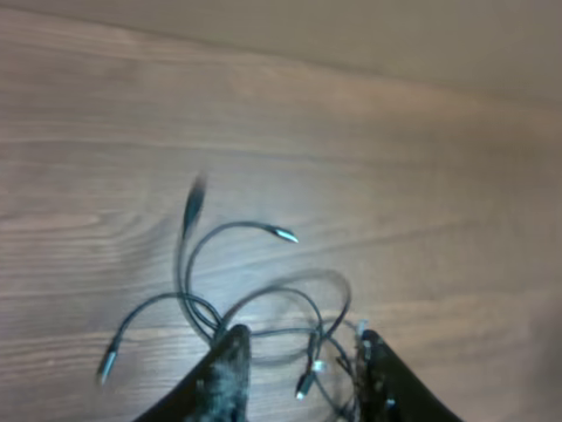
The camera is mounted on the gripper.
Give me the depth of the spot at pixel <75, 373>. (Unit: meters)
around 0.373 meters
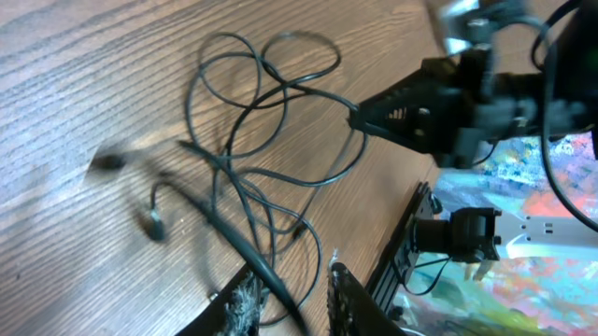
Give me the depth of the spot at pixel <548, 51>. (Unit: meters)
around 0.235 meters
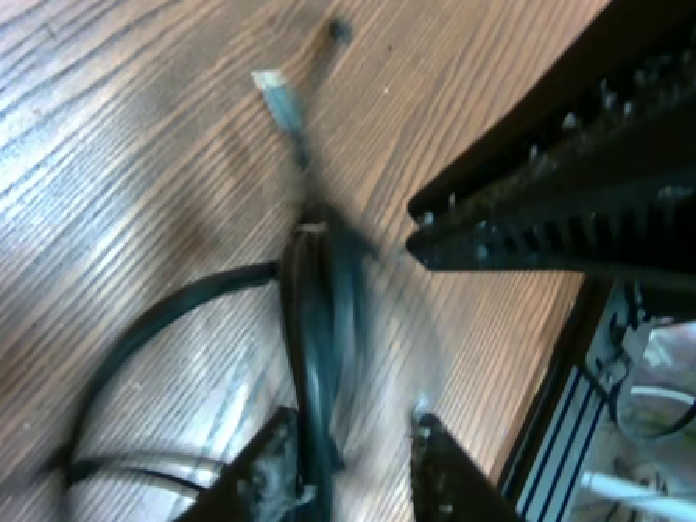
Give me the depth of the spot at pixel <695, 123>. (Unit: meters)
around 0.074 meters
